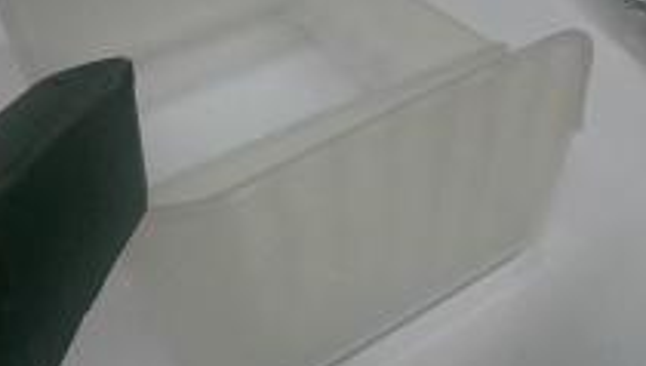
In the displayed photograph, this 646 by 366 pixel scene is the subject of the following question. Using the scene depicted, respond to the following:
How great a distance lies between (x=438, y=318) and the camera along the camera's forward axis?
0.211 meters

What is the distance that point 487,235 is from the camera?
19.7cm

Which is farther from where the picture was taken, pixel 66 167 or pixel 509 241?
pixel 509 241

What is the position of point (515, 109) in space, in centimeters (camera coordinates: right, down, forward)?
(4.8, -1.8, 16.3)

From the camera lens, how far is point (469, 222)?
0.614 feet

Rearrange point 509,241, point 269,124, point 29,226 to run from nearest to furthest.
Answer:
1. point 29,226
2. point 509,241
3. point 269,124

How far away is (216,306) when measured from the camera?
15.4 cm

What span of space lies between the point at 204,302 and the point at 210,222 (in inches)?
1.06

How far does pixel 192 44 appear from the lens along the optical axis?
331 millimetres

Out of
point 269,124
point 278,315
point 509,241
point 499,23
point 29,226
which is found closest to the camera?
point 29,226

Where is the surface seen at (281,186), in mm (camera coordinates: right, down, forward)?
(-8, 0, 135)

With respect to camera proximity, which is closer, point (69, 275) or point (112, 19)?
point (69, 275)

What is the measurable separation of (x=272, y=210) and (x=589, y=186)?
0.502 ft

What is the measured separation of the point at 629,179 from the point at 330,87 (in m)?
0.134

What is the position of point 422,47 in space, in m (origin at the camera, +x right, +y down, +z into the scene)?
(0.040, -0.054, 0.259)

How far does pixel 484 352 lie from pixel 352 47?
0.159 metres

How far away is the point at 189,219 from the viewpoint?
13.1 centimetres

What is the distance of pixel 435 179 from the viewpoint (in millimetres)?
164

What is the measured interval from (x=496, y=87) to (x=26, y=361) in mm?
114

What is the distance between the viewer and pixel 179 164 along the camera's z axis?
277mm

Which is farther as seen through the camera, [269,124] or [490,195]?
[269,124]

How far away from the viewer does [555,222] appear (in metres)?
0.234

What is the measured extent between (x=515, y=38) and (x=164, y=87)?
0.565 feet
